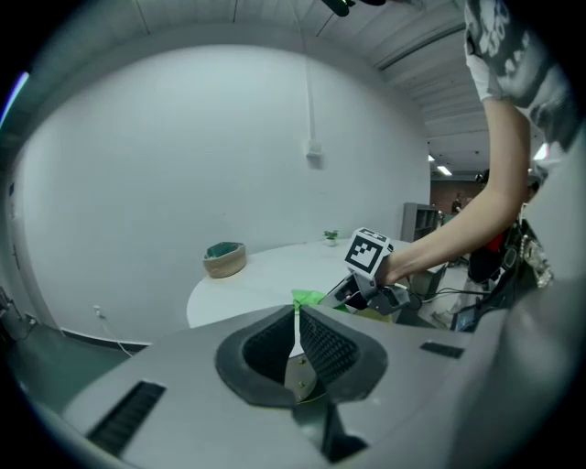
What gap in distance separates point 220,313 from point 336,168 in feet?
3.242

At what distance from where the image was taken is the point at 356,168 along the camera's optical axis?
3.026ft

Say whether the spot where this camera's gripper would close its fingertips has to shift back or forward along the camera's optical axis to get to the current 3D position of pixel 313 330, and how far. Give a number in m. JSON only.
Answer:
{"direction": "back", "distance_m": 0.025}

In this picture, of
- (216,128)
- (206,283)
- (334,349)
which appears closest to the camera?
(334,349)

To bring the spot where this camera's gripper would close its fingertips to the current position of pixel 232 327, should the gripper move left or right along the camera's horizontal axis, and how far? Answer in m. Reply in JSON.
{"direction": "left", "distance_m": 0.043}

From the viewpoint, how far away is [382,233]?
1165mm

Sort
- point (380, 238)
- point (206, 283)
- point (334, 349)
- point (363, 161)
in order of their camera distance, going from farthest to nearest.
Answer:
point (363, 161)
point (206, 283)
point (380, 238)
point (334, 349)

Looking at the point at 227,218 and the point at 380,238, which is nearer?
the point at 380,238

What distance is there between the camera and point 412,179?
1243 mm

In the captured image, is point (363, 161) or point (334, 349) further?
point (363, 161)

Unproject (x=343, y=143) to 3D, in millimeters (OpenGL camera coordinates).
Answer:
(354, 655, -846)

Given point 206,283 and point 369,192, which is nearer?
point 206,283

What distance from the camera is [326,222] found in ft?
2.998

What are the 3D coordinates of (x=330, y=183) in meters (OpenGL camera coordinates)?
(0.246, 0.344, -0.870)

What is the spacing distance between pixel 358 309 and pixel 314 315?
261mm

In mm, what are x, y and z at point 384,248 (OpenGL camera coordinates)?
(151, -23, -208)

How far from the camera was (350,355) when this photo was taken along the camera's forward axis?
52mm

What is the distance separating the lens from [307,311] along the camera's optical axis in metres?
0.095

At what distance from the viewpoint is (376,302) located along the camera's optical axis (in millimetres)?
224

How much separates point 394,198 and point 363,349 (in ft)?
4.956

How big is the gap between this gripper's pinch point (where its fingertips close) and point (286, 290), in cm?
32.0

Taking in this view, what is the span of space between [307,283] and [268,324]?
38.9 centimetres

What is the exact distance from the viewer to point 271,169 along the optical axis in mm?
723

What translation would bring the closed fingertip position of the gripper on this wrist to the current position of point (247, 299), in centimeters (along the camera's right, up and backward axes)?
(-14.0, -13.2, -25.2)

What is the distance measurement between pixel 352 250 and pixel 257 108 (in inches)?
35.44

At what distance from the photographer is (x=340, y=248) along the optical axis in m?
0.765

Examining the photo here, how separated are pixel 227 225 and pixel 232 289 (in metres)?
0.396
